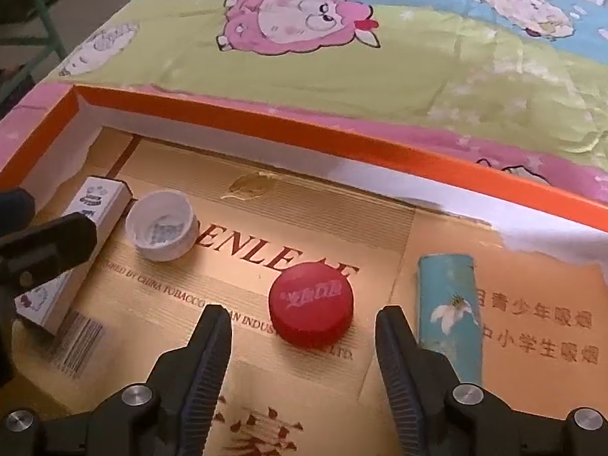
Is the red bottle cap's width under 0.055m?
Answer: Yes
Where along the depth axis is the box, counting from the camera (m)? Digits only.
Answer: 0.145
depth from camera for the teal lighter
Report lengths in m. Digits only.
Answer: 0.132
